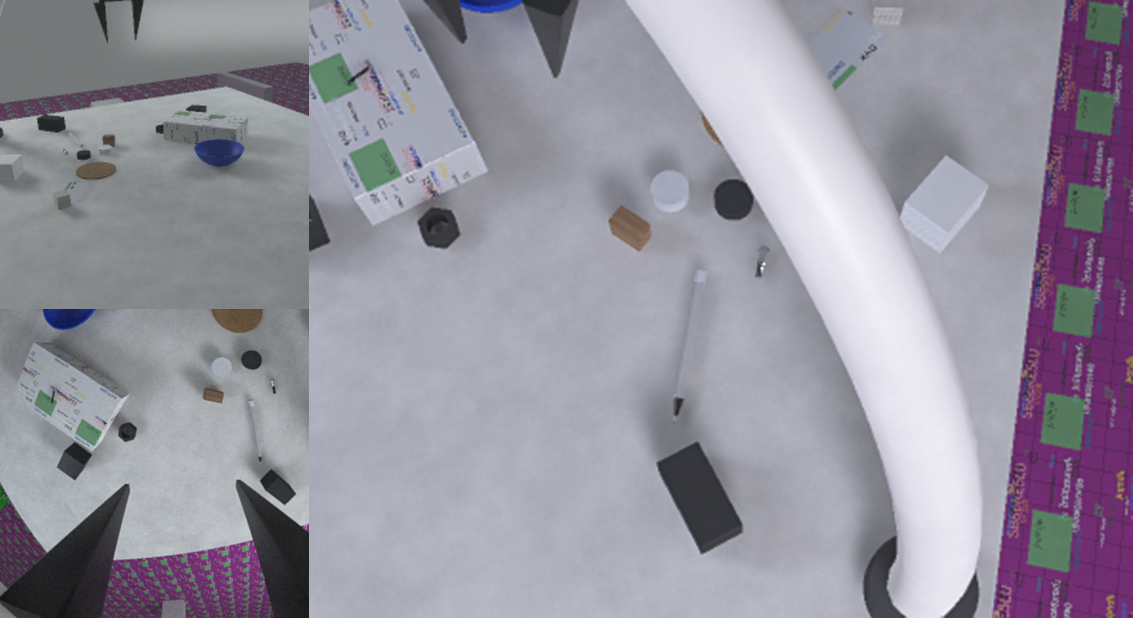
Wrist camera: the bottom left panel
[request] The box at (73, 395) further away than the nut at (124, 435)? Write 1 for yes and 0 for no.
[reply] 0
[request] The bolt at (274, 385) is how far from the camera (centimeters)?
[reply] 32.7 centimeters
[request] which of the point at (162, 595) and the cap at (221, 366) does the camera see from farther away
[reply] the point at (162, 595)
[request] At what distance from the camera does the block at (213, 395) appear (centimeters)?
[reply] 33.4 centimeters
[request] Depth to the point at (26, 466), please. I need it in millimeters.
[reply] 486 millimeters
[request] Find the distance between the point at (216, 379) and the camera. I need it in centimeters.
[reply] 34.5 centimeters
